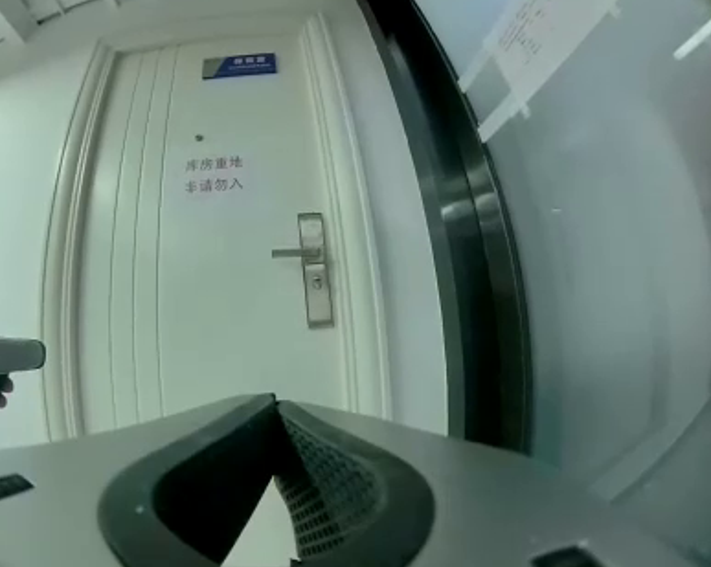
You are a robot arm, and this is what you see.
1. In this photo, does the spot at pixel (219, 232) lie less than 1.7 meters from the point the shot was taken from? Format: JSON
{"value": true}
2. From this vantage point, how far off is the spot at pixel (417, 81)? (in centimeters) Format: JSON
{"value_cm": 86.2}
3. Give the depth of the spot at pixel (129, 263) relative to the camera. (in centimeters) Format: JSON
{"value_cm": 64.6}
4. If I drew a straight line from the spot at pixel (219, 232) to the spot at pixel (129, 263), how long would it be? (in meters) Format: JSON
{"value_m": 0.301}
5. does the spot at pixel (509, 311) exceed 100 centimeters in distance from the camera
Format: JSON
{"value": false}
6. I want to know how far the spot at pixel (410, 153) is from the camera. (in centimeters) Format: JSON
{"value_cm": 89.2}
